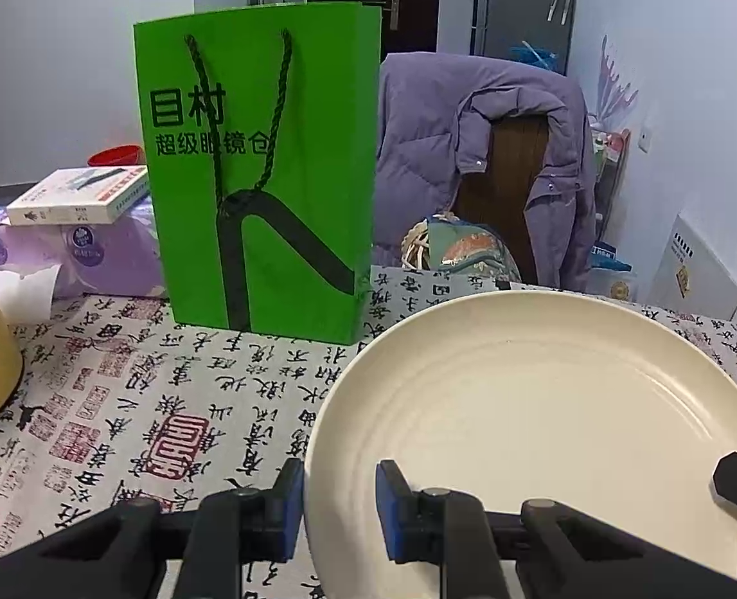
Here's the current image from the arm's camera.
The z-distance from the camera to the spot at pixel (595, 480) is 17.3 centimeters.
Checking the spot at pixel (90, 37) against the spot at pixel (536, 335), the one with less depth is the spot at pixel (536, 335).
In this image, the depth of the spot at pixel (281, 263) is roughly 38.1 centimeters.
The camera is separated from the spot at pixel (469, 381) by 21.0 centimeters.
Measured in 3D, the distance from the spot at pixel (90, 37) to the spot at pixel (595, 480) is 305.9 centimeters.
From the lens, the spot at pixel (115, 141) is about 253.1 centimeters away.
